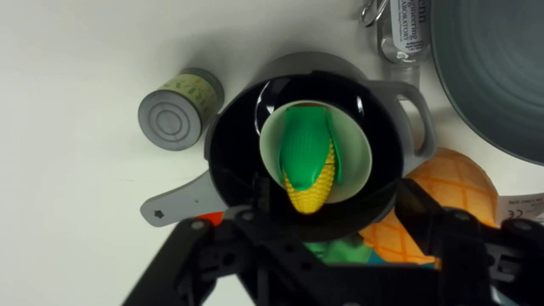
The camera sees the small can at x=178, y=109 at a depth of 20.3 cm.
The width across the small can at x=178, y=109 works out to 4.0 cm.
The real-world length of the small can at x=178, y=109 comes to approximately 7.2 cm.
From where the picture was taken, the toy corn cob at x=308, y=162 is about 17.5 cm away.
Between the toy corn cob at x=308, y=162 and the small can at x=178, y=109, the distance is 9.3 cm.
